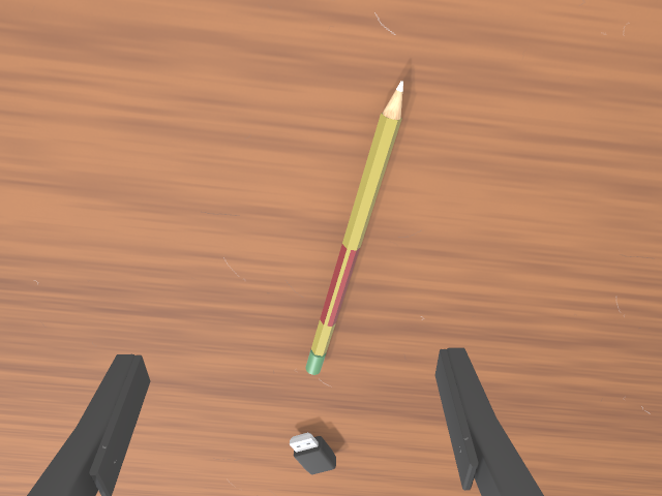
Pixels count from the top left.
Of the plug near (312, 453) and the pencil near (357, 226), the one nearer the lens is the pencil.
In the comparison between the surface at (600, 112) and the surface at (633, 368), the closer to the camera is the surface at (600, 112).
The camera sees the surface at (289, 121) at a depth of 18 centimetres.
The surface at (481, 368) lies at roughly 25 centimetres from the camera.
